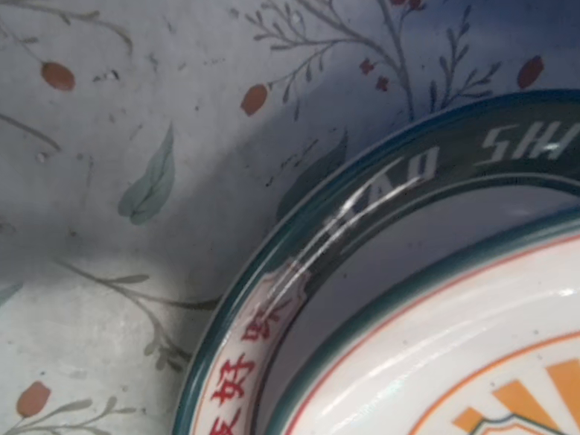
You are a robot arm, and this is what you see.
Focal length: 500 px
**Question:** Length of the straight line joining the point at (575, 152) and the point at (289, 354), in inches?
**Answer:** ~3.7 in

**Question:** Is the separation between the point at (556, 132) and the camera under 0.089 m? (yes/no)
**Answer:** no

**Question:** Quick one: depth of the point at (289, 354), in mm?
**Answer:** ~138 mm

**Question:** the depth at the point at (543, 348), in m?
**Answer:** ~0.117 m

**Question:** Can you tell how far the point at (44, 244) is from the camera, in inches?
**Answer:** ~5.0 in

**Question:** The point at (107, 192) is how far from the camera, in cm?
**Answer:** ~12.8 cm

